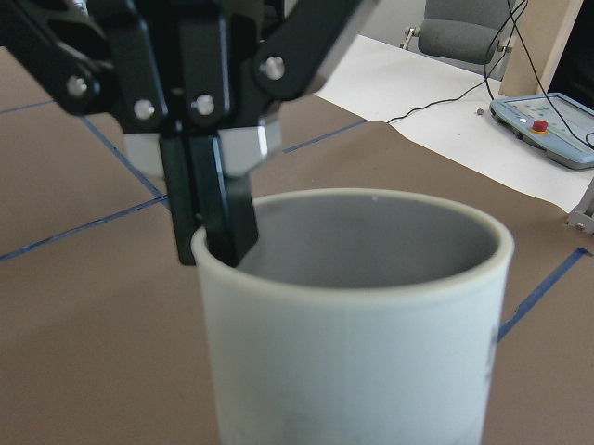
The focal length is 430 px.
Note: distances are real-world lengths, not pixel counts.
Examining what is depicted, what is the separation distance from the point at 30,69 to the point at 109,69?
0.086ft

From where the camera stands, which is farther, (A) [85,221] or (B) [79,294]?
(A) [85,221]

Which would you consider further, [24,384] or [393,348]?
[24,384]

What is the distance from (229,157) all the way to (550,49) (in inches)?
46.25

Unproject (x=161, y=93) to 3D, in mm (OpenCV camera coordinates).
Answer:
(-46, -43, 144)

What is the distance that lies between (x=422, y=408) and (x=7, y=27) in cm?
18.1

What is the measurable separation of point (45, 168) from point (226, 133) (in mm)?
583

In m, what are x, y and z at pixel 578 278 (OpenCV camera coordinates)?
(0.313, 0.064, 0.479)

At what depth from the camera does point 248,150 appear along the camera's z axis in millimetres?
142

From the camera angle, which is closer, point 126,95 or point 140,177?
point 126,95

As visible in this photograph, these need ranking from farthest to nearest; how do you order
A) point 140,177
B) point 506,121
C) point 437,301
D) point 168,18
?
point 506,121
point 140,177
point 168,18
point 437,301

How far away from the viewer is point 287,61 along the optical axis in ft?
0.42

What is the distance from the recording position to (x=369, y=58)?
137.5 cm

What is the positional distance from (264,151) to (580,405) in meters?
0.38

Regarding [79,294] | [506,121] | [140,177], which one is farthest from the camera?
[506,121]

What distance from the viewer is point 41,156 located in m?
0.64

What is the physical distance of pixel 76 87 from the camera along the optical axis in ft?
0.48

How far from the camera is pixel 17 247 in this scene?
0.48 m

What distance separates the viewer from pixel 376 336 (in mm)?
116

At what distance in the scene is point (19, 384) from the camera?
1.161ft

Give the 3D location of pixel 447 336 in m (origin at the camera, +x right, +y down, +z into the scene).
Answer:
(0.042, 0.033, 0.121)

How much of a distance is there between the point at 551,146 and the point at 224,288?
0.95 meters

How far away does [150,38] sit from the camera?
138 millimetres
